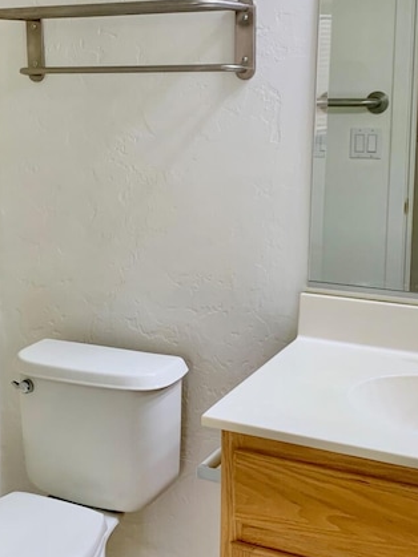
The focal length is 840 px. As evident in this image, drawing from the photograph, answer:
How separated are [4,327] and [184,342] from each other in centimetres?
53

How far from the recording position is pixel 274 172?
1832mm

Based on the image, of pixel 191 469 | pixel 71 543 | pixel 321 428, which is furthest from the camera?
pixel 191 469

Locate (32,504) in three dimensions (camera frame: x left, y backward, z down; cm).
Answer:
(38, -181, 49)

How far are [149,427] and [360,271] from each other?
1.88ft

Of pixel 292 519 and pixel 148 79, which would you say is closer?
pixel 292 519

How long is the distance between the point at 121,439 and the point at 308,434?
65 cm

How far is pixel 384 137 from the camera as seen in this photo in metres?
1.75

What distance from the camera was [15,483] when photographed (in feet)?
7.43

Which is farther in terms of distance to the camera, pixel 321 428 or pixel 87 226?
pixel 87 226

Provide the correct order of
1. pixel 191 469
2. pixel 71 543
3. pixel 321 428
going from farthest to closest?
pixel 191 469 → pixel 71 543 → pixel 321 428

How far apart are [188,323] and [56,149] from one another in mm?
538

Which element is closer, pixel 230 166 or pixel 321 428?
pixel 321 428

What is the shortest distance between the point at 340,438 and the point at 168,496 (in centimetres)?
86

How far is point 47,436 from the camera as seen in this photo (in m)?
1.93

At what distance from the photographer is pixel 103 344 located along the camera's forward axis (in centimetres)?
208

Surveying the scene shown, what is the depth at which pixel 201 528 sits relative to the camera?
205cm

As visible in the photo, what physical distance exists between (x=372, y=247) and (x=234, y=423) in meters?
0.61

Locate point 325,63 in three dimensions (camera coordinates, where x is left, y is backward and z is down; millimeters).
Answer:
(-241, -1752, -449)

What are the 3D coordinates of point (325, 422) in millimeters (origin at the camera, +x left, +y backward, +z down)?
(-184, -1376, 229)

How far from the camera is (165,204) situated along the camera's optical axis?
194 centimetres

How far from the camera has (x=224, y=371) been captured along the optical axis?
197 cm

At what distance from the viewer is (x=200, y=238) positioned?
1.93m
